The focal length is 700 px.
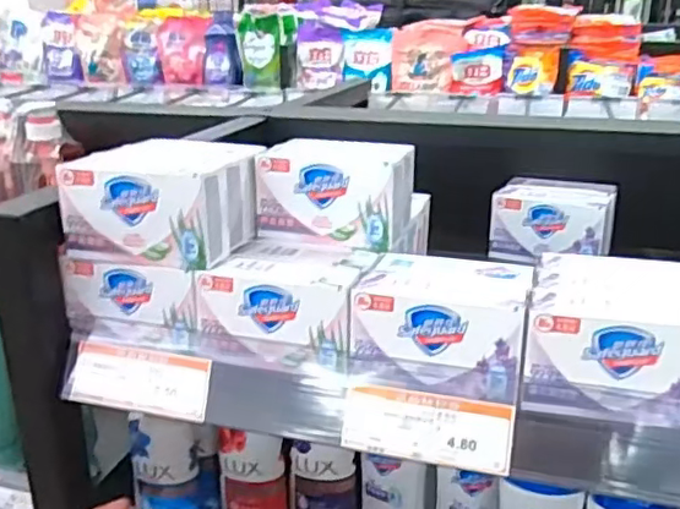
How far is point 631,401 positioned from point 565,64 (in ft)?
6.686

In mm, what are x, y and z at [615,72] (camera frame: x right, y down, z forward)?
(862, -569, 2175)

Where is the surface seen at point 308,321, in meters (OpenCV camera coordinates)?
(-0.019, 0.040, 0.415)

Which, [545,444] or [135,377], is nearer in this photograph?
[135,377]

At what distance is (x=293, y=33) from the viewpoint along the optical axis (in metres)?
2.516

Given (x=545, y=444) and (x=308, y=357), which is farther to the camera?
(x=545, y=444)

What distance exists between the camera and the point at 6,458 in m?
0.554

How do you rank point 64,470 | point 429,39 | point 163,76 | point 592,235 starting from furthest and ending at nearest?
point 163,76 → point 429,39 → point 592,235 → point 64,470

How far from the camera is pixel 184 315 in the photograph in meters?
0.440

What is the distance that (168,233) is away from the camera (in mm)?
425

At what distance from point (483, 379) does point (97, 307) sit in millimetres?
251

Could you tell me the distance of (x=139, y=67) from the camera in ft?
8.889

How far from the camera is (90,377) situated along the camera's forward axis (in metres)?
0.455

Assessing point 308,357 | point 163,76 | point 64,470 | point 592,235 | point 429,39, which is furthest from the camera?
point 163,76

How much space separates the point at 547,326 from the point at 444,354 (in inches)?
2.32

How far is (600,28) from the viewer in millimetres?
2358

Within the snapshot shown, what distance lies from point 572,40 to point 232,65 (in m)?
1.197

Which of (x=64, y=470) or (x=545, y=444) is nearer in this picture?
(x=64, y=470)

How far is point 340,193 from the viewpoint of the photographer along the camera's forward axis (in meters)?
0.470

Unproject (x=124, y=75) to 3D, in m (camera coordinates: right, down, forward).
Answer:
(-0.832, -0.692, 2.691)

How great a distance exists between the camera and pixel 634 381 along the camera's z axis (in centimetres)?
37.0

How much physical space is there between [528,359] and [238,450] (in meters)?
0.269

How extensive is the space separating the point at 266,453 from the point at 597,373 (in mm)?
286
